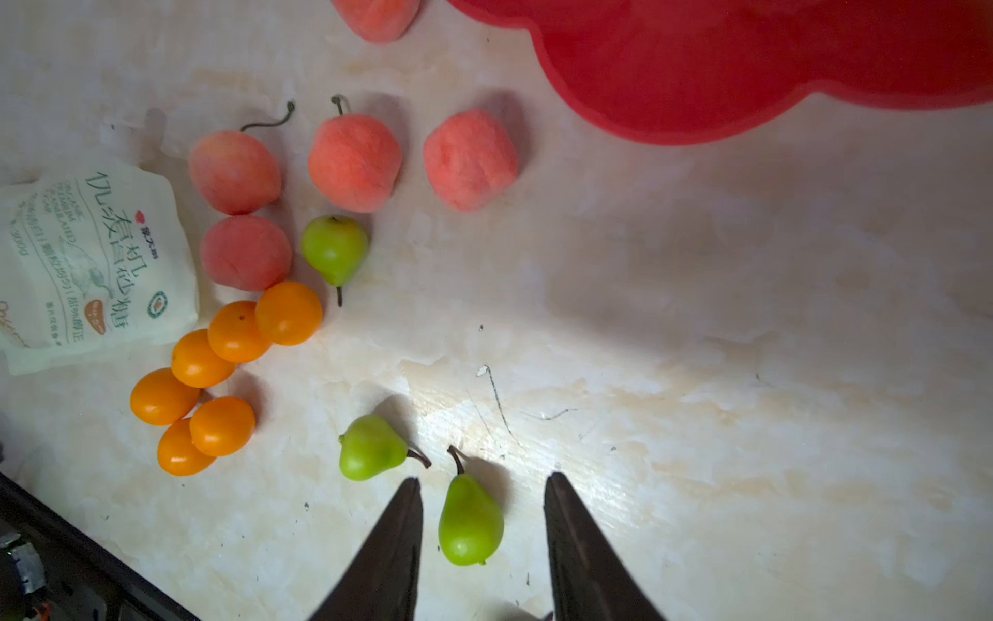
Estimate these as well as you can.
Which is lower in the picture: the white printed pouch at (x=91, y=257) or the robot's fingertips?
the robot's fingertips

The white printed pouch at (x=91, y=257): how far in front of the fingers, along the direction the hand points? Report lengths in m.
0.179 meters

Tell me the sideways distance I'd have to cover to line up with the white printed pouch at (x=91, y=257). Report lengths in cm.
left: 28.2 centimeters

